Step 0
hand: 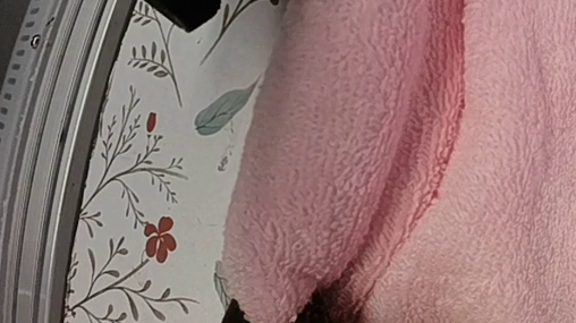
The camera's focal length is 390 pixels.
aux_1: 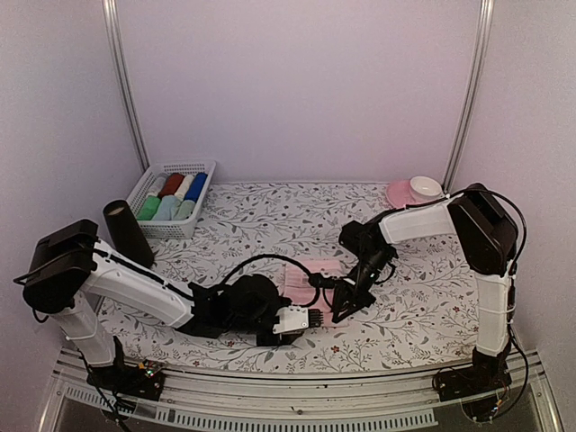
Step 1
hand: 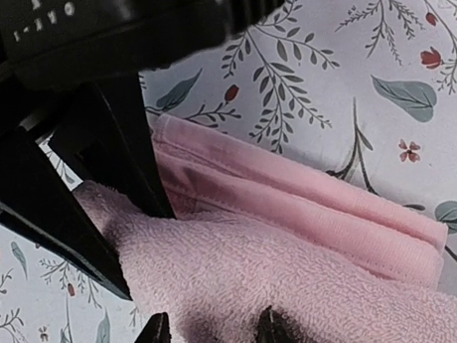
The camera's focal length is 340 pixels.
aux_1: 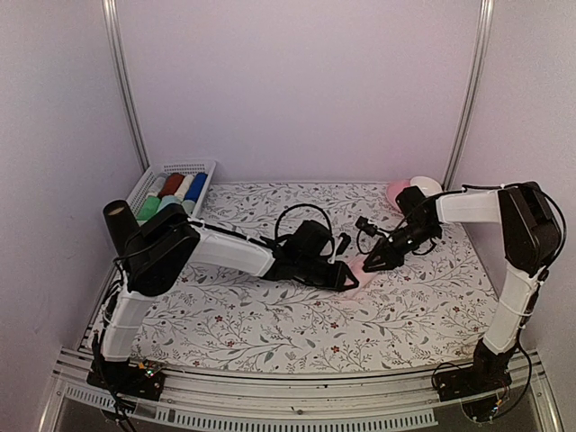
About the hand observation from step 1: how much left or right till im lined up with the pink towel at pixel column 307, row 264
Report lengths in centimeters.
Should be 2.8 cm right.
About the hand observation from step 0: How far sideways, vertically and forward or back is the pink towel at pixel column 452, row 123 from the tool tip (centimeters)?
That's 4.5 cm right, 4.4 cm up and 2.0 cm forward.
